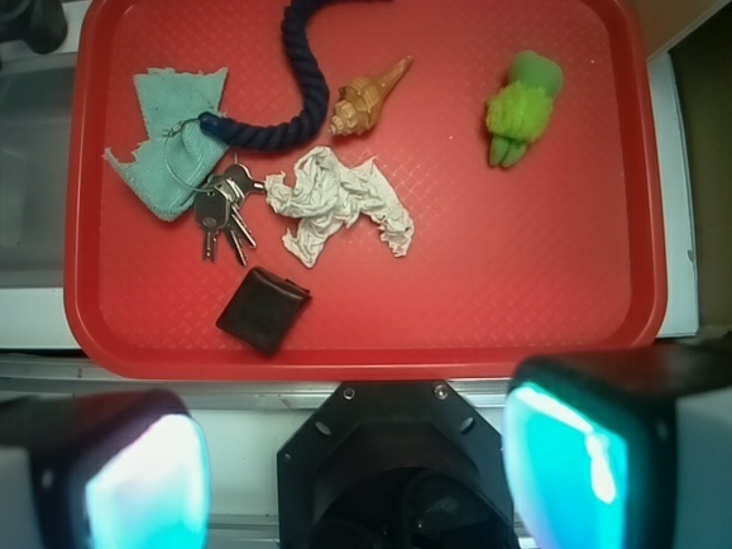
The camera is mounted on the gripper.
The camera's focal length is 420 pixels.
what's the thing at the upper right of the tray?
It's a small green plush toy with a fuzzy body.

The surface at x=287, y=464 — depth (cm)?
25.6 centimetres

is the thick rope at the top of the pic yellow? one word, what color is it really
Blue

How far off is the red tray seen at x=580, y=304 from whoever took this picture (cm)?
28.5 centimetres

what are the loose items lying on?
They're on a red plastic tray with a textured surface.

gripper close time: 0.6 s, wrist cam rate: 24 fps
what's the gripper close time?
The gripper close time is 0.6 s.

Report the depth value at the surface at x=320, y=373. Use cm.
26.4 centimetres

